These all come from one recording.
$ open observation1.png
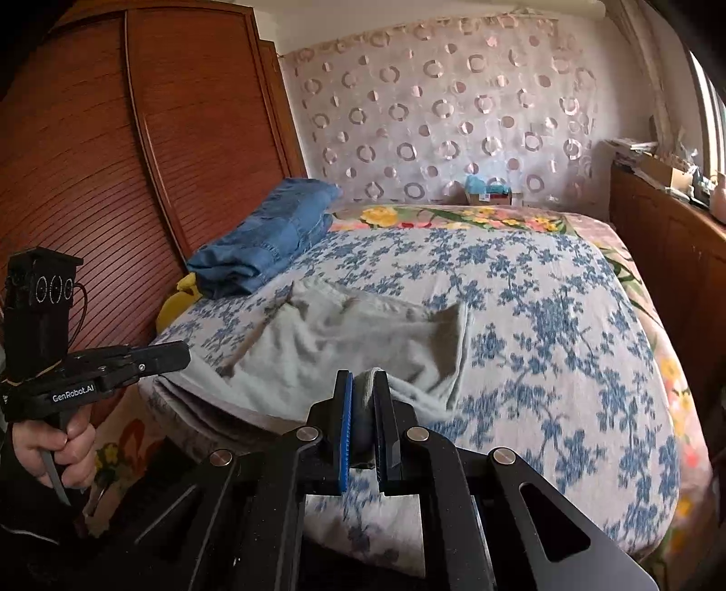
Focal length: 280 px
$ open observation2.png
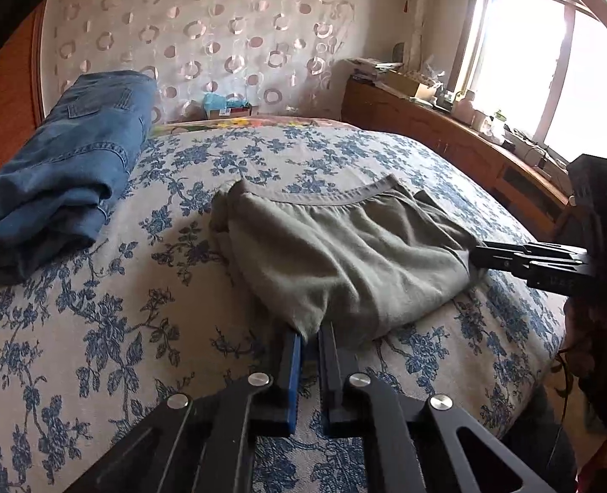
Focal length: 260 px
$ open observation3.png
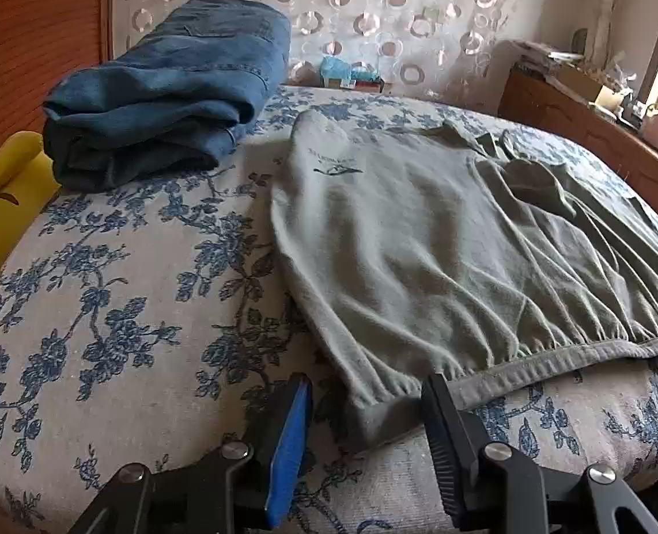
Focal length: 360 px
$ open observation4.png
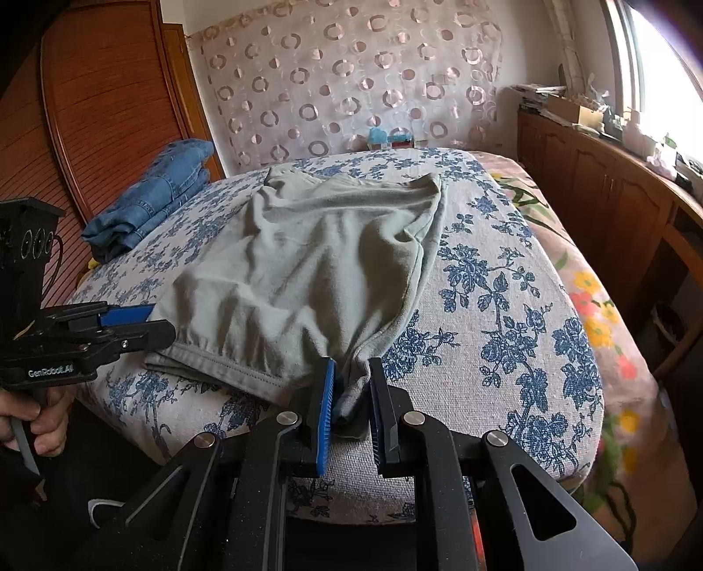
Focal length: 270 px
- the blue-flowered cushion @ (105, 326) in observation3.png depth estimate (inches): 5.4
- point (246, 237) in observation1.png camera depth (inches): 18.5
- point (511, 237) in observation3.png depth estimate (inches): 7.9
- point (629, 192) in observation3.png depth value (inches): 14.6
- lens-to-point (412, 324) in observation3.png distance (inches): 5.7
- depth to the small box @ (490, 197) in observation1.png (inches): 64.8
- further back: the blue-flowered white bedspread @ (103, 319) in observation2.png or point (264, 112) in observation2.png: point (264, 112) in observation2.png
